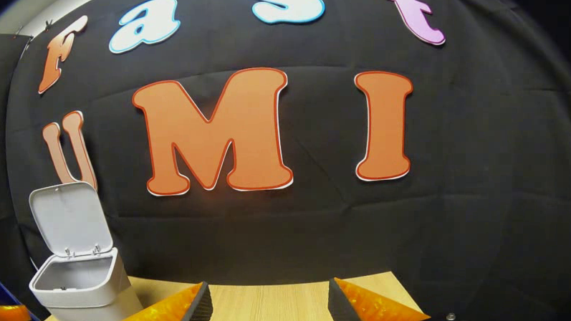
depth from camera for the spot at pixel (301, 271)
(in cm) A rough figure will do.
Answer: about 57 cm
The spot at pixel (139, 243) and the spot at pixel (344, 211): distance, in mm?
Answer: about 570 mm
